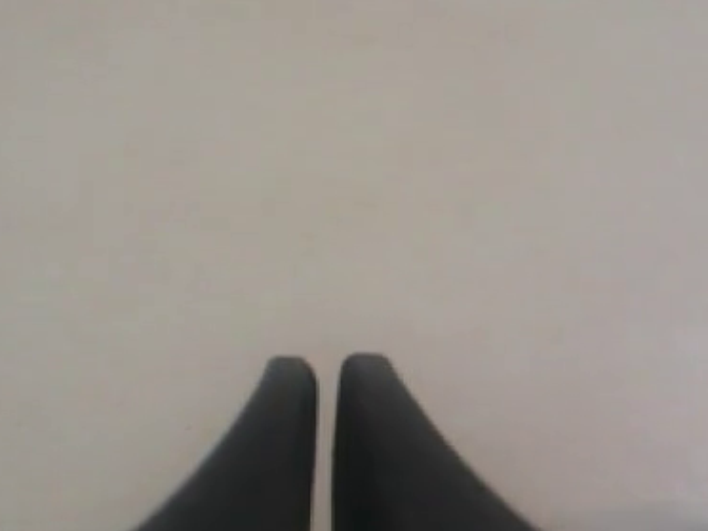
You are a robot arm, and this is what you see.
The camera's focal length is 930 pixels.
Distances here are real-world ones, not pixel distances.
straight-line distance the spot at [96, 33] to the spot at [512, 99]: 9 in
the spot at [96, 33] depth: 16 in
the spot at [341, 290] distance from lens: 16 in
